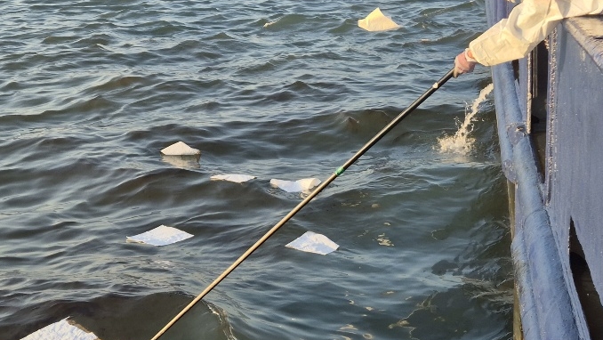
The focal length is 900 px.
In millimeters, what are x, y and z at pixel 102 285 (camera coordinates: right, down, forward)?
(-1249, 725, 5761)

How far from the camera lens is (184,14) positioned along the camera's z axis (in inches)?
804

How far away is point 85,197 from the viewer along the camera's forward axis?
300 inches

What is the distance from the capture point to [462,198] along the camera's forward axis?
24.0 ft

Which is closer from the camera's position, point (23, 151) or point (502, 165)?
point (502, 165)

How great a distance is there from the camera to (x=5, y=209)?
7.43 metres

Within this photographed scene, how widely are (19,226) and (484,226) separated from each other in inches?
140

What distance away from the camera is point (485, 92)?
10104 mm

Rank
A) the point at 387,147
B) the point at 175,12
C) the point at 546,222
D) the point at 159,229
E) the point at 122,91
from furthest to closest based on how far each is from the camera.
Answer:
the point at 175,12, the point at 122,91, the point at 387,147, the point at 159,229, the point at 546,222

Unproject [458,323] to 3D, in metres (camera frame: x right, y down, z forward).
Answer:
(0.92, 0.90, 5.26)

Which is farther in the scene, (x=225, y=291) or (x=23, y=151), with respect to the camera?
(x=23, y=151)

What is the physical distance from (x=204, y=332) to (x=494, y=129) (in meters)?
5.10

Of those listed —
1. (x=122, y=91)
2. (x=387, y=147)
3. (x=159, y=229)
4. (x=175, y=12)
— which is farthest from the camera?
(x=175, y=12)

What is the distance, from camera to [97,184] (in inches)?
311

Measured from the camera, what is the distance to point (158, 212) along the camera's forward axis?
7.25m

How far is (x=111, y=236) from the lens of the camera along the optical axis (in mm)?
6741

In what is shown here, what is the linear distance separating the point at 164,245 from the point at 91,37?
35.2ft

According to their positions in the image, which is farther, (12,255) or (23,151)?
(23,151)

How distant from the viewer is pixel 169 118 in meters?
10.2

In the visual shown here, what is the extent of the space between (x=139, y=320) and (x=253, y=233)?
1.54 metres

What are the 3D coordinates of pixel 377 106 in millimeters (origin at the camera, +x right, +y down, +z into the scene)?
(894, -744, 10473)

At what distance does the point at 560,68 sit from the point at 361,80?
8.43 metres

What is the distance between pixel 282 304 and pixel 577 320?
2.40 meters
